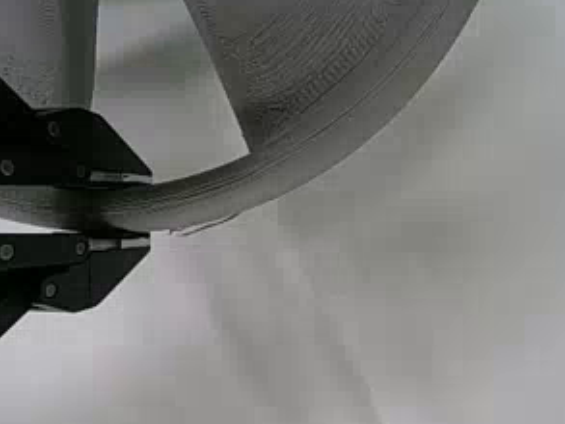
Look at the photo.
Operator: How far does the spot at 562,318 lie from the point of view of this shot in mm?
Robot: About 302 millimeters
Operator: Checking: how far is the spot at 342,324 from my camera right now in mm?
Robot: About 281 millimeters
Operator: Using depth, how far is the spot at 440,110 from the spot at 562,318 in mm?
Robot: About 187 millimeters
